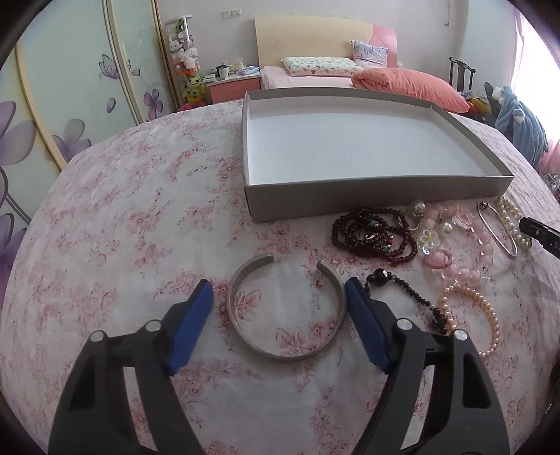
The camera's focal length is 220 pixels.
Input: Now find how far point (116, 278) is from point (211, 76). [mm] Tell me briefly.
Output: Straight-line distance, point (211, 76) to point (116, 278): 1983 mm.
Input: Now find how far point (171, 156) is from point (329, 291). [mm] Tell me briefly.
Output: Straight-line distance, point (329, 291) to point (171, 156): 220 mm.
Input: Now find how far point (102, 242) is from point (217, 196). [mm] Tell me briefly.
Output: Straight-line distance, point (217, 196) to point (102, 242): 121 mm.
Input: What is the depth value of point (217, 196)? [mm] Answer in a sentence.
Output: As far as I can tell, point (217, 196) is 172 mm from the camera.
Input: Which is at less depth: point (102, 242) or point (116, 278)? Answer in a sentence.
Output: Looking at point (102, 242) and point (116, 278), the camera sits closer to point (116, 278).
